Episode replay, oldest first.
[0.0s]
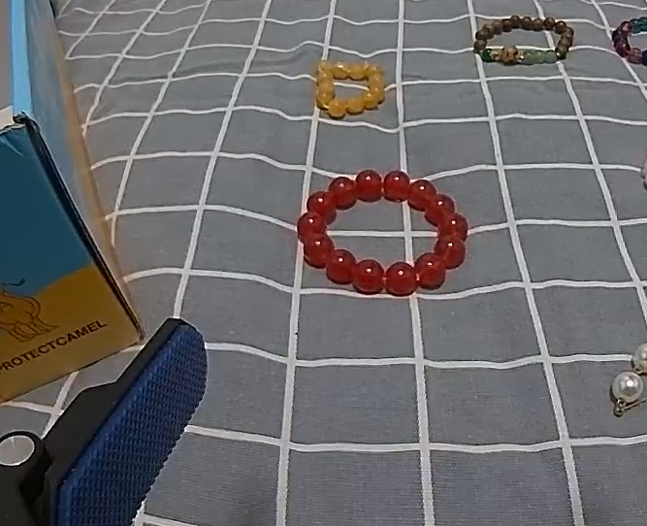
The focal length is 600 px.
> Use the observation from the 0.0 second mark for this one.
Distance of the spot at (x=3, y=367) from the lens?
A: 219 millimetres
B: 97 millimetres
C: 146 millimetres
A
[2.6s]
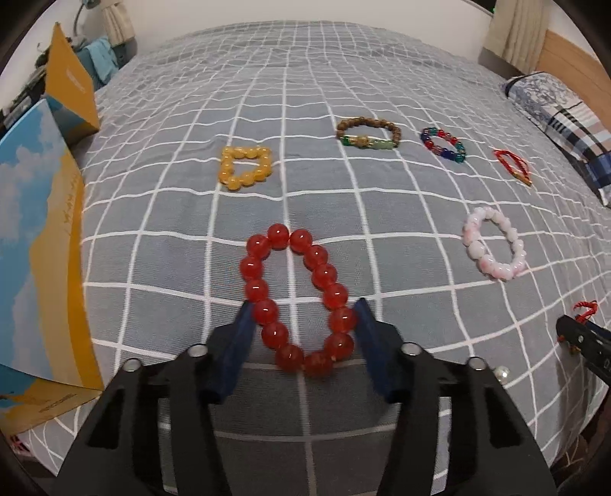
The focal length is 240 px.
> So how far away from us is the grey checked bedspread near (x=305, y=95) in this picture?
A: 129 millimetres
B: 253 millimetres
B
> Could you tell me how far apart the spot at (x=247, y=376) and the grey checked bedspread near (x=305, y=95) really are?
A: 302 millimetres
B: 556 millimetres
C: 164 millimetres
A
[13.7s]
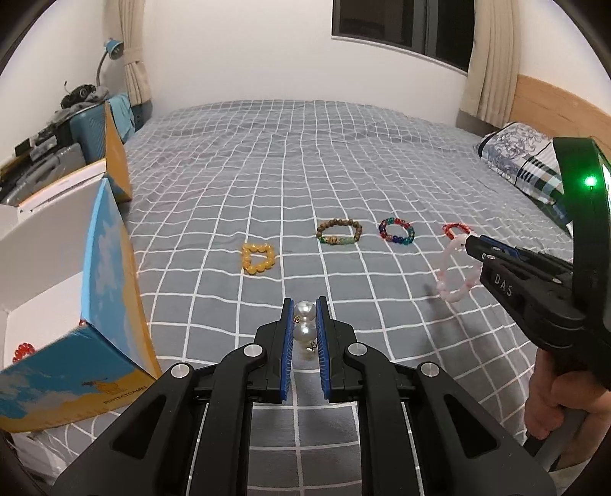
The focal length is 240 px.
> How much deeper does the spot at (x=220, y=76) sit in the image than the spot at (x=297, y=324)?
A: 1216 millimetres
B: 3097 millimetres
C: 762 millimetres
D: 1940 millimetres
C
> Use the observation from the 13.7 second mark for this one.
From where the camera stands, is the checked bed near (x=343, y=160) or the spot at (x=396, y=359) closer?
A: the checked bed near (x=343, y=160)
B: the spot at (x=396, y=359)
B
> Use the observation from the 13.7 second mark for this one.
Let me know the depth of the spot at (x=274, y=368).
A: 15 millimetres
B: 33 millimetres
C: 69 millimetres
C
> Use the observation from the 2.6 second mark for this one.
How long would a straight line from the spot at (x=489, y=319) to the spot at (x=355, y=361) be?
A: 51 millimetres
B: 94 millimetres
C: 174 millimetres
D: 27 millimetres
B
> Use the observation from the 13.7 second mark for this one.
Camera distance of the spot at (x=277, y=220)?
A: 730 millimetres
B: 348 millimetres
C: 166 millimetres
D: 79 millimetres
B
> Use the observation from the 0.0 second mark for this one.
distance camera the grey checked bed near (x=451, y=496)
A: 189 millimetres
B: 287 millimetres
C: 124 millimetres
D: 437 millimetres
A
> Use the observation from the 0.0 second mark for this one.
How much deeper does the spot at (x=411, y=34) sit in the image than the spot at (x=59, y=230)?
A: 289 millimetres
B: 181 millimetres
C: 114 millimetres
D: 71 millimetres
B
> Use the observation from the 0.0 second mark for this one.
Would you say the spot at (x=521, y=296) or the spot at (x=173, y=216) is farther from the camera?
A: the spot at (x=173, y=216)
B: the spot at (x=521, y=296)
A
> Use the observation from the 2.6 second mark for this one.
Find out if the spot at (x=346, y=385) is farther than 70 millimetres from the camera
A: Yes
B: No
A
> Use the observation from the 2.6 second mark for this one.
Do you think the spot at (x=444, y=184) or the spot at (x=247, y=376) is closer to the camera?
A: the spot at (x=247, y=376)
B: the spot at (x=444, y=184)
A
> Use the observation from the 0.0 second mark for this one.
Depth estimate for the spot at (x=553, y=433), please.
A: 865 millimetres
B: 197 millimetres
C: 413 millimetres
B
